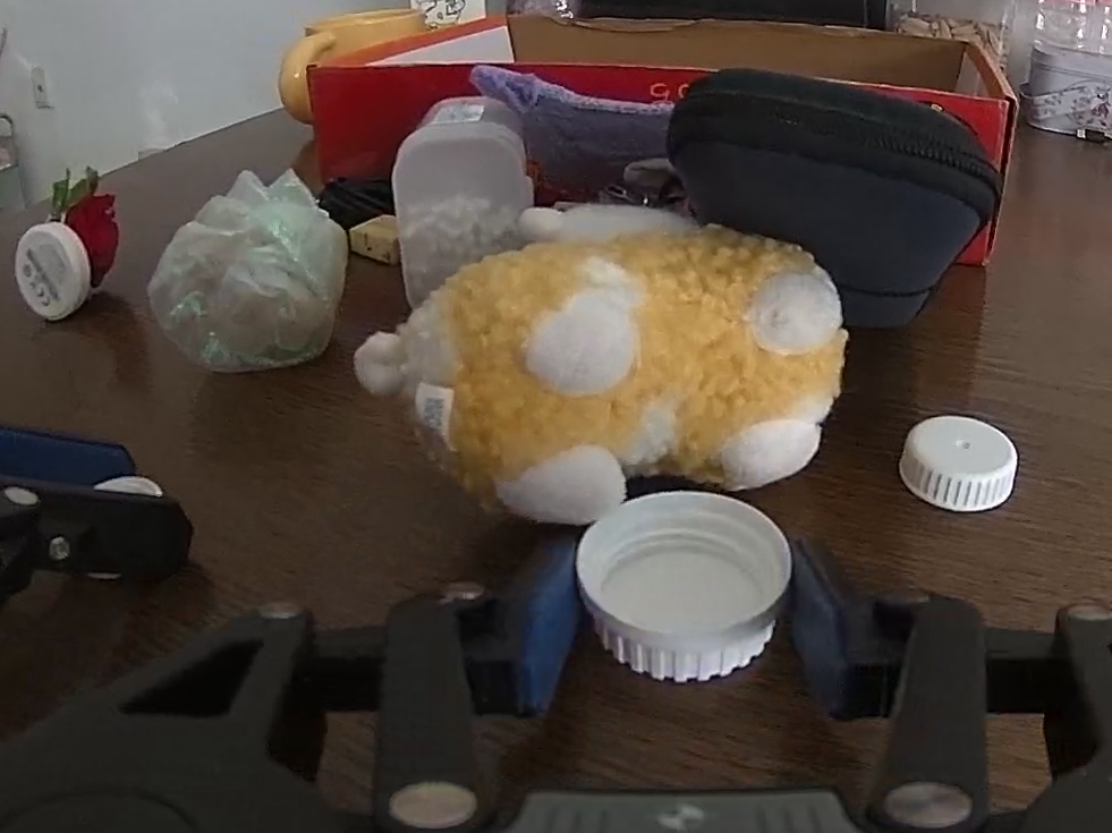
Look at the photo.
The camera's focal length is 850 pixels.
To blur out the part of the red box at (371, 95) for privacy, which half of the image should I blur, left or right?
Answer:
left
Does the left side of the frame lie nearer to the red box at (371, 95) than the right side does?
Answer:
yes
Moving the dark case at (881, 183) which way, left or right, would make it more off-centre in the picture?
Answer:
right
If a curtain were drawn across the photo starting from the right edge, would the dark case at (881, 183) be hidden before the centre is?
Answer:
yes
